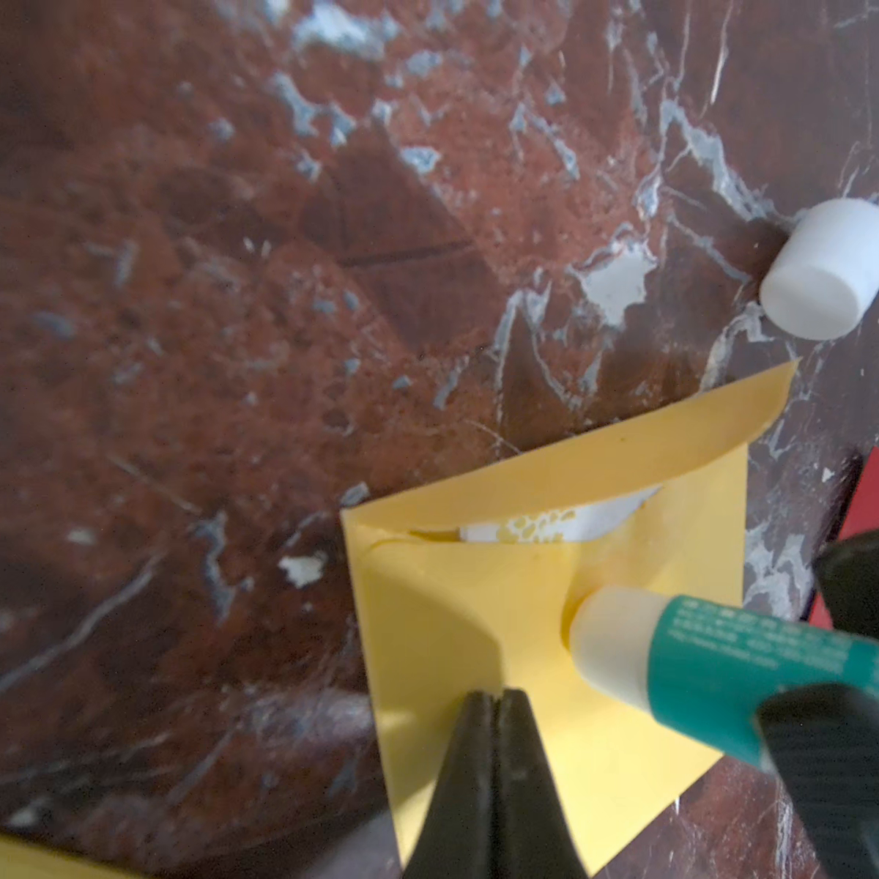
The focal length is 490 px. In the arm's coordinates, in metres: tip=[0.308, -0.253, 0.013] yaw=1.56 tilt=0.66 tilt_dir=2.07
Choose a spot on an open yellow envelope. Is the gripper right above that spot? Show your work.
Open yellow envelope: pixel (457, 601)
Spot straight below the gripper: (483, 702)
Offset right in the picture ≈ -0.006 m
Offset up in the picture ≈ 0.023 m
Picture right, in the arm's axes = (cos(yaw), sin(yaw)) = (cos(1.56), sin(1.56)) = (0.011, 1.000)
Picture up, in the arm's axes = (-sin(yaw), cos(yaw)) = (-1.000, 0.011)
Move = offset right × picture right + offset up × picture up = -0.006 × (0.011, 1.000) + 0.023 × (-1.000, 0.011) = (-0.023, -0.006) m
Goal = tip + move = (0.308, -0.253) + (-0.023, -0.006) = (0.285, -0.259) m
Distance to move = √((-0.023)² + (-0.006)²) = 0.024 m
Lined up (within 0.02 m)? 0.024 ≥ 0.02, so no
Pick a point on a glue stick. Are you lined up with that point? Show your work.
Glue stick: pixel (785, 669)
Spot straight below the gripper: (483, 702)
Offset right in the picture ≈ 0.028 m
Offset up in the picture ≈ 0.020 m
Picture right, in the arm's axes = (cos(yaw), sin(yaw)) = (cos(1.56), sin(1.56)) = (0.011, 1.000)
Picture up, in the arm's axes = (-sin(yaw), cos(yaw)) = (-1.000, 0.011)
Move = offset right × picture right + offset up × picture up = 0.028 × (0.011, 1.000) + 0.020 × (-1.000, 0.011) = (-0.020, 0.028) m
Goal = tip + move = (0.308, -0.253) + (-0.020, 0.028) = (0.288, -0.225) m
Distance to move = √((-0.020)² + 0.028²) = 0.034 m
Lined up (within 0.02 m)? 0.034 ≥ 0.02, so no
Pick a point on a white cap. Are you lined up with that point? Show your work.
White cap: pixel (831, 269)
Spot straight below the gripper: (483, 702)
Offset right in the picture ≈ 0.081 m
Offset up in the picture ≈ 0.082 m
Picture right, in the arm's axes = (cos(yaw), sin(yaw)) = (cos(1.56), sin(1.56)) = (0.011, 1.000)
Picture up, in the arm's axes = (-sin(yaw), cos(yaw)) = (-1.000, 0.011)
Move = offset right × picture right + offset up × picture up = 0.081 × (0.011, 1.000) + 0.082 × (-1.000, 0.011) = (-0.081, 0.082) m
Goal = tip + move = (0.308, -0.253) + (-0.081, 0.082) = (0.227, -0.171) m
Distance to move = √((-0.081)² + 0.082²) = 0.115 m
Lined up (within 0.02 m)? 0.115 ≥ 0.02, so no
